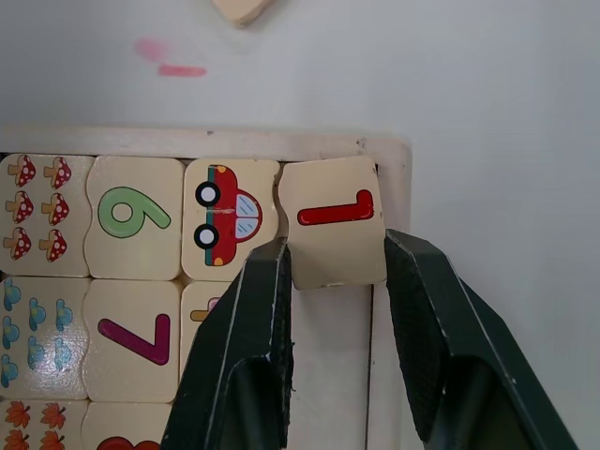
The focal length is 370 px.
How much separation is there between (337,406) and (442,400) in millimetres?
48

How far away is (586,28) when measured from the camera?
0.106 meters

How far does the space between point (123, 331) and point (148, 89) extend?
0.072m

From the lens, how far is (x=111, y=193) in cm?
10.5

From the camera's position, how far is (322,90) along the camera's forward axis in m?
0.107

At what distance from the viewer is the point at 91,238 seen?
10.5 cm

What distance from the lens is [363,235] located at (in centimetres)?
9.8

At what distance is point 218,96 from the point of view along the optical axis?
108 mm

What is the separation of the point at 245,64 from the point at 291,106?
0.019m

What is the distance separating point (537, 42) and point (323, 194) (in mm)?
79

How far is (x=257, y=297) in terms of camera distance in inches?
2.77

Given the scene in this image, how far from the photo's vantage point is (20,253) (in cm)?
10.6

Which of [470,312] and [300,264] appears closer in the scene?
[470,312]

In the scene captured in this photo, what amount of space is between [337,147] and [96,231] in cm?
7.4

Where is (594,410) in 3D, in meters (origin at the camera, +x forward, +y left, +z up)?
(0.107, -0.089, -0.055)

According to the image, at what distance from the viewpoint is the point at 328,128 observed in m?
0.107

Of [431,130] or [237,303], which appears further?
[431,130]

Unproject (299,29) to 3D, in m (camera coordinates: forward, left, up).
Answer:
(0.107, 0.000, 0.058)

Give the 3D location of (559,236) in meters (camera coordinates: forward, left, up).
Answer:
(0.107, -0.078, -0.004)

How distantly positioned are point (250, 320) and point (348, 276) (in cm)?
3.8
